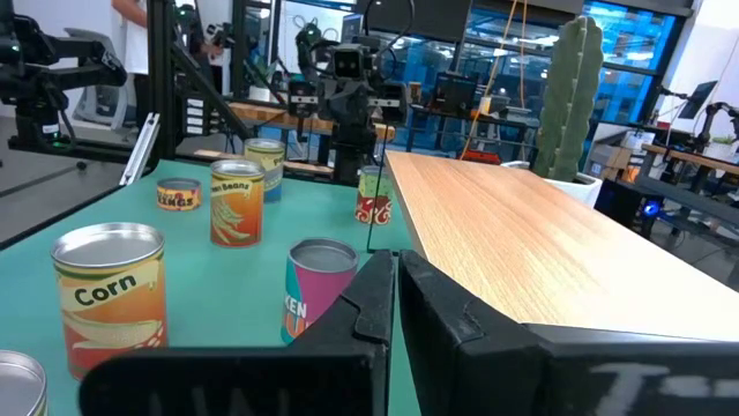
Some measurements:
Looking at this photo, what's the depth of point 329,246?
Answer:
approximately 0.339 meters
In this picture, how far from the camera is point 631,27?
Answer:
approximately 4.637 meters
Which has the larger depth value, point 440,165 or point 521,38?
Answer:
point 521,38
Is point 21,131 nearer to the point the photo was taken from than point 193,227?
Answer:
no
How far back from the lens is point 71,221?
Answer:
approximately 0.471 meters
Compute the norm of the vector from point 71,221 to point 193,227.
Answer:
approximately 0.145 meters
